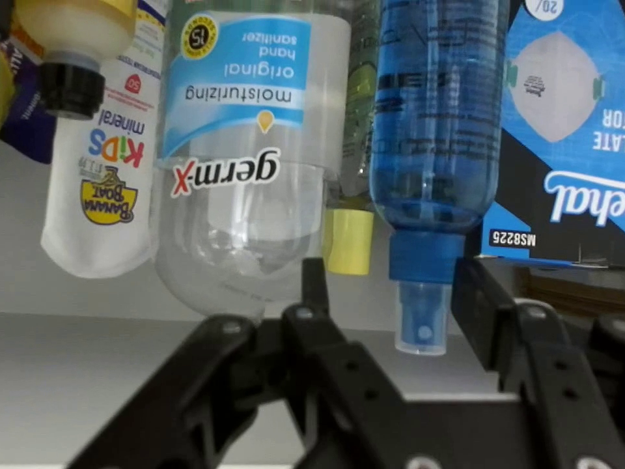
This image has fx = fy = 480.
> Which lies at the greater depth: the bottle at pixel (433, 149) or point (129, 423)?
the bottle at pixel (433, 149)
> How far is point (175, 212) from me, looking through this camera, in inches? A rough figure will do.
9 inches
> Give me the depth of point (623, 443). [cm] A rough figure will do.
8 centimeters
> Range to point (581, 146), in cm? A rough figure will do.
25 centimeters
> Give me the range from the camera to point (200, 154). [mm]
216 millimeters
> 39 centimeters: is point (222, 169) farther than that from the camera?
no
